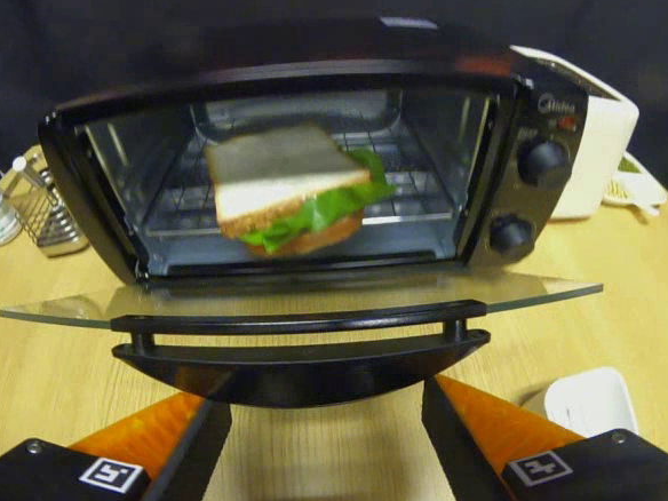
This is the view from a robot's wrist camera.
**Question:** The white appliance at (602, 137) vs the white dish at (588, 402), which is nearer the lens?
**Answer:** The white dish.

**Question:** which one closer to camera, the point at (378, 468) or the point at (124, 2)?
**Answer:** The point at (378, 468).

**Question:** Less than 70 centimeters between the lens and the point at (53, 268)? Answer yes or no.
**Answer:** Yes.

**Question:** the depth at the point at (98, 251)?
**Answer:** 23.7 centimeters.

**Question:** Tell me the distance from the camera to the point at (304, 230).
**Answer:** 21.0 centimeters.

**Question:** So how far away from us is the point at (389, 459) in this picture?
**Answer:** 21.1 centimeters.

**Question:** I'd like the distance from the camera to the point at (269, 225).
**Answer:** 20.6 centimeters.

